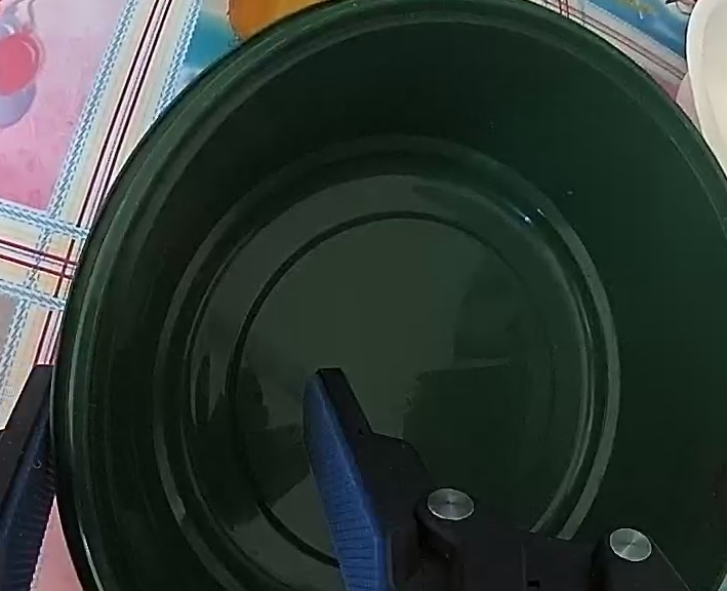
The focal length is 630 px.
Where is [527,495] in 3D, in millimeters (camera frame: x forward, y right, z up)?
(183, 52, -60)

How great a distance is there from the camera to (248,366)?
15.8 centimetres

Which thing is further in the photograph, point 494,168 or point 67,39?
point 494,168

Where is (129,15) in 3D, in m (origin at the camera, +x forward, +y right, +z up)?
(0.164, -0.066, 0.082)

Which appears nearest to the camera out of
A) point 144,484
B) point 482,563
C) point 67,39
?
point 482,563

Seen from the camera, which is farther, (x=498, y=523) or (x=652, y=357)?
(x=652, y=357)

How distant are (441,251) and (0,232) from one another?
12.1cm

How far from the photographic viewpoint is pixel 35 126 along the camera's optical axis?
149 millimetres

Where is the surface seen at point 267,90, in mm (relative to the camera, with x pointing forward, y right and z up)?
(113, -17, 38)

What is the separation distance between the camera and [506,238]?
0.189 metres

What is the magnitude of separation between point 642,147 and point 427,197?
0.209ft

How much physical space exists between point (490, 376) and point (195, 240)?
0.094 meters

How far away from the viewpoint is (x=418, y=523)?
8.5 centimetres

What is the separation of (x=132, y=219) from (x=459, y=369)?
0.110 meters

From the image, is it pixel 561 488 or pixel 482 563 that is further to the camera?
pixel 561 488

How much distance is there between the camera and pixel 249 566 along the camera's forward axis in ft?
0.493

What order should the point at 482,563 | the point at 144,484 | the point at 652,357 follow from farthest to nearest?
the point at 652,357
the point at 144,484
the point at 482,563

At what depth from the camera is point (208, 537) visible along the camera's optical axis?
14.6 centimetres

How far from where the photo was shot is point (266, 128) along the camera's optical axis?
12.9cm

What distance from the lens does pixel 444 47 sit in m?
0.135

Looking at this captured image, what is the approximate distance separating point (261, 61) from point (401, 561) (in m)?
0.086

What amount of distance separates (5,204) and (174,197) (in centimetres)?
7.0

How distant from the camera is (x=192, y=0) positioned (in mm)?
171
